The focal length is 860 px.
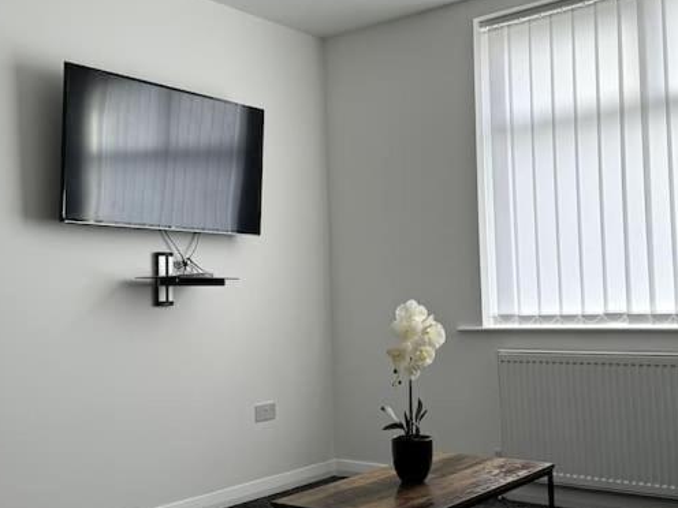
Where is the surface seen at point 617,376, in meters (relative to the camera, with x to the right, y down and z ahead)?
(1.31, 0.58, 4.04)

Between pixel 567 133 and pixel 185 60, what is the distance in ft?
6.60

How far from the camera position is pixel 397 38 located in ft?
16.5

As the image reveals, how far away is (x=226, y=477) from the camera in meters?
4.58

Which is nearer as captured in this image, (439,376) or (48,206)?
(48,206)

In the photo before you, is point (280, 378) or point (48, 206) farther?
point (280, 378)

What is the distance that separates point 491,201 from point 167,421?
204cm

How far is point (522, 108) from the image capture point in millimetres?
4513

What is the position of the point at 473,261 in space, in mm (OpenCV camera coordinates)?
(730, 40, 4655)

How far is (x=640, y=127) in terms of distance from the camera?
409 centimetres

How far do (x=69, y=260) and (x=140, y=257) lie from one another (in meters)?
0.40

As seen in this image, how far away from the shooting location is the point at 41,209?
3861mm

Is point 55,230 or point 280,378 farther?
point 280,378

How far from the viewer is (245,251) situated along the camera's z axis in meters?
4.79

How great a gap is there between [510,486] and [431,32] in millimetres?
2896

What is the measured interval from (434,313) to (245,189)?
125 cm

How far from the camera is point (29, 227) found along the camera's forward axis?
3.81m

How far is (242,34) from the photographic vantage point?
16.0ft

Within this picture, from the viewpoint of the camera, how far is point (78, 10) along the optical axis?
4068 millimetres

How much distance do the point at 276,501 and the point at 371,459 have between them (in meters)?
2.45

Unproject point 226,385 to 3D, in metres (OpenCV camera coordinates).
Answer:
(-0.60, 0.70, 4.62)
